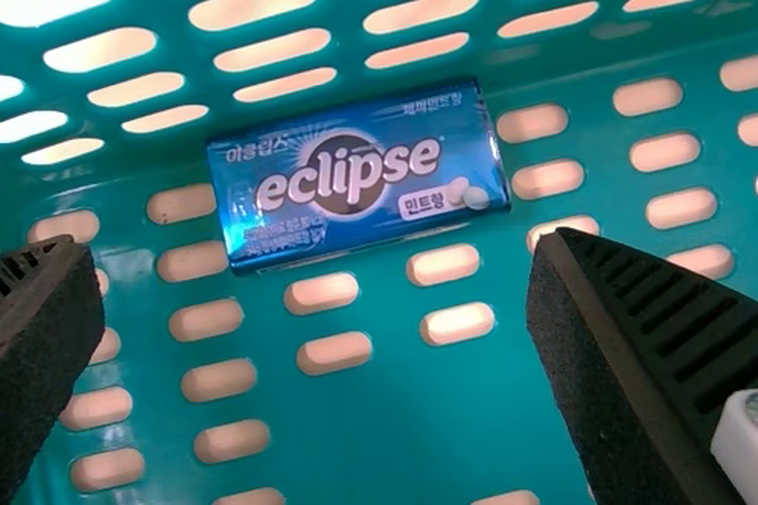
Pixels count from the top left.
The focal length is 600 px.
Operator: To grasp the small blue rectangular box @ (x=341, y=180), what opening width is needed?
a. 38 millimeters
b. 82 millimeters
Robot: a
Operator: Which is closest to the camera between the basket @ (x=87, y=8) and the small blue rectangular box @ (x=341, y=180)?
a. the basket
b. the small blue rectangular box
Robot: a
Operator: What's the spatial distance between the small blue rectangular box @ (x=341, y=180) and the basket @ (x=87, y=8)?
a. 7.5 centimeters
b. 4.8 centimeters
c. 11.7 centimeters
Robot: a
